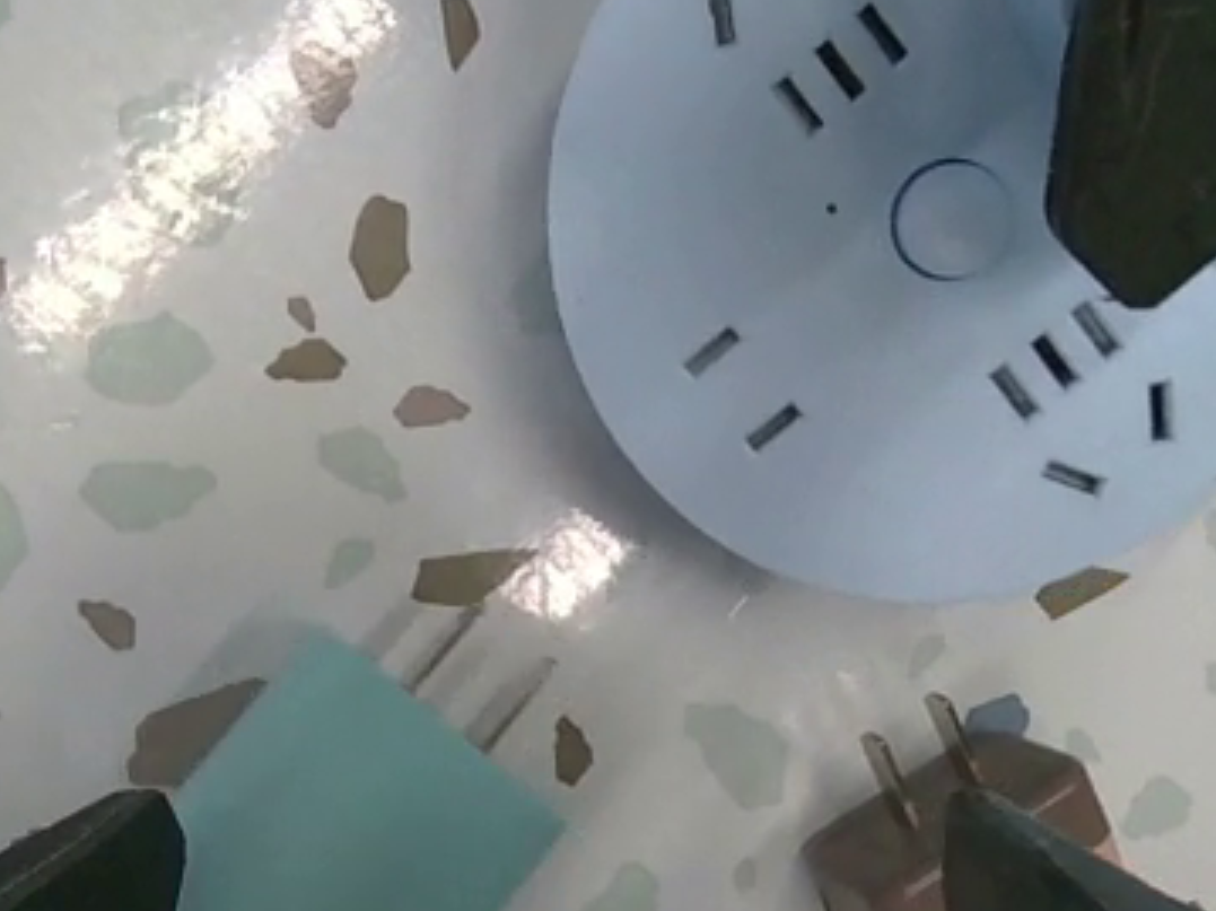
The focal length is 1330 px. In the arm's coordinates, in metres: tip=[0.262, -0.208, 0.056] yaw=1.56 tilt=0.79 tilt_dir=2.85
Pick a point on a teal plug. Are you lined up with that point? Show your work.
Teal plug: at (360, 841)
Where the gripper would land if lowered straight down: (515, 777)
Gap right in the image ≈ -0.020 m
Gap up in the image ≈ -0.006 m
Image right, in the arm's axes = (cos(yaw), sin(yaw)) = (cos(1.56), sin(1.56)) = (0.011, 1.000)
Image up, in the arm's axes = (-sin(yaw), cos(yaw)) = (-1.000, 0.011)
Move = gap right × image right + gap up × image up = -0.020 × (0.011, 1.000) + (-0.006) × (-1.000, 0.011) = (0.006, -0.020) m
New position = tip + move = (0.262, -0.208) + (0.006, -0.020) = (0.268, -0.228) m
Length of the move = √(0.006² + (-0.020)²) = 0.021 m
Lined up (within 0.02 m)? 0.021 ≥ 0.02, so no
